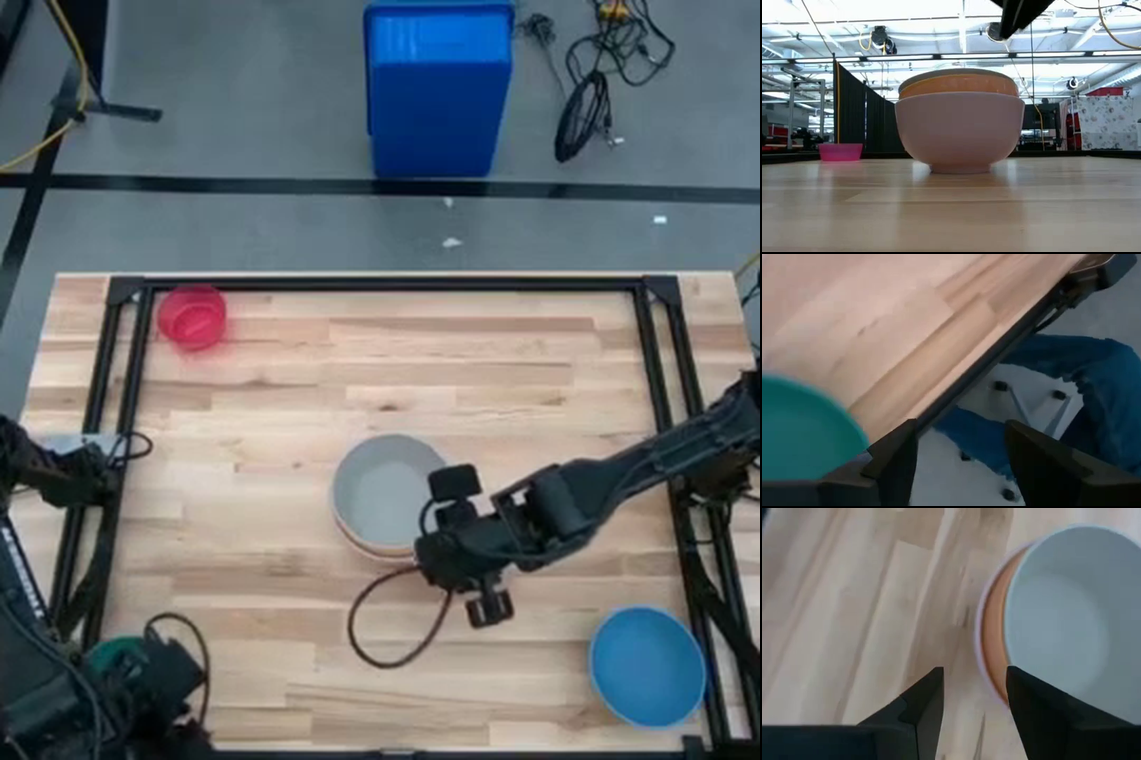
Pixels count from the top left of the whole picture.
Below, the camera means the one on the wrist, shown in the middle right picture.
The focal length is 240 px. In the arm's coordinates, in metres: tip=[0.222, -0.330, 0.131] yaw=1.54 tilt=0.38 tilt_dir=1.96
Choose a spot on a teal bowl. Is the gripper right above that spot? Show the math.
Teal bowl: at (770, 427)
Going straight down, the gripper lands at: (903, 382)
Error right in the picture ≈ -0.119 m
Error up in the picture ≈ -0.034 m
Picture right, in the arm's axes = (cos(yaw), sin(yaw)) = (cos(1.54), sin(1.54)) = (0.031, 1.000)
Picture up, in the arm's axes = (-sin(yaw), cos(yaw)) = (-1.000, 0.031)
Move = error right × picture right + error up × picture up = -0.119 × (0.031, 1.000) + (-0.034) × (-1.000, 0.031) = (0.030, -0.120) m
Target = tip + move = (0.222, -0.330) + (0.030, -0.120) = (0.252, -0.450) m
Distance to move = √(0.030² + (-0.120)²) = 0.124 m
Lined up (within 0.02 m)? 0.124 ≥ 0.02, so no
